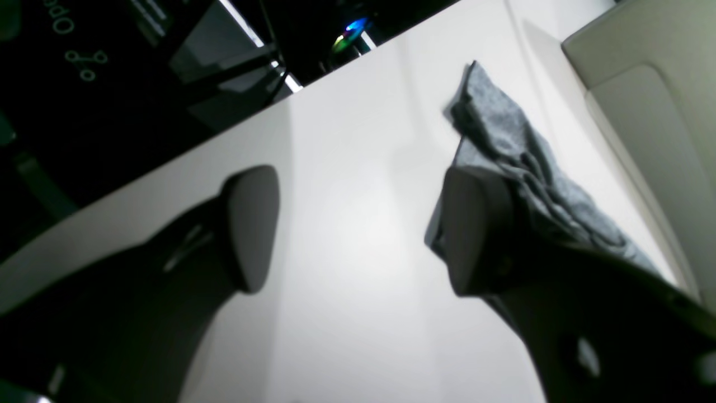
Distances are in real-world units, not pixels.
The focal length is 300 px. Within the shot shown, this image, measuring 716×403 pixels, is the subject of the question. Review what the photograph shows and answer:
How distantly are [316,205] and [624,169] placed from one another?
65.4 cm

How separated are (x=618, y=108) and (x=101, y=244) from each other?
30.78 inches

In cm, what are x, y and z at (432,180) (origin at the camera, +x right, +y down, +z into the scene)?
(6.7, -2.4, 29.6)

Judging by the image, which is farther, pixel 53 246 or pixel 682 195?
pixel 682 195

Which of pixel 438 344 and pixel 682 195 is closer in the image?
pixel 438 344

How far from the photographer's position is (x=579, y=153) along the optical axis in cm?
49.6

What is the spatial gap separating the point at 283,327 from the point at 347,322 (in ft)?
0.144

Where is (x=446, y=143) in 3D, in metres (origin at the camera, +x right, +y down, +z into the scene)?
(0.087, -0.065, 0.323)

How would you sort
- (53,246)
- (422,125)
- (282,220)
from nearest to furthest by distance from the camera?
(53,246)
(282,220)
(422,125)

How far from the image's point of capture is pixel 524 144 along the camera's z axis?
1.236 ft

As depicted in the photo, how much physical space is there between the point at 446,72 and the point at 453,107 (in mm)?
50

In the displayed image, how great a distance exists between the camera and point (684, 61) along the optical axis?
19.32 inches

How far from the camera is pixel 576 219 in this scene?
0.386m

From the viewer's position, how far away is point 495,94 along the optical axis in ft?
1.274

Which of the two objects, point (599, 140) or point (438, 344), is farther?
point (599, 140)

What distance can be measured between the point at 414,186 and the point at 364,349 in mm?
144

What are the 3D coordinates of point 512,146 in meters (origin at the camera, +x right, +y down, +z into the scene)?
(0.175, -0.068, 0.359)

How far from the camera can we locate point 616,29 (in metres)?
0.520

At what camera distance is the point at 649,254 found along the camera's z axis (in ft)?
1.722

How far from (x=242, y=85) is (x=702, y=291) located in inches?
44.44

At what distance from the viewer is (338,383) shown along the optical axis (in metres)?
0.195

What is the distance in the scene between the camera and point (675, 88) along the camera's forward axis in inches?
20.34

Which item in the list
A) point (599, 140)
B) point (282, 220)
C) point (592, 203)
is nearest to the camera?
point (282, 220)
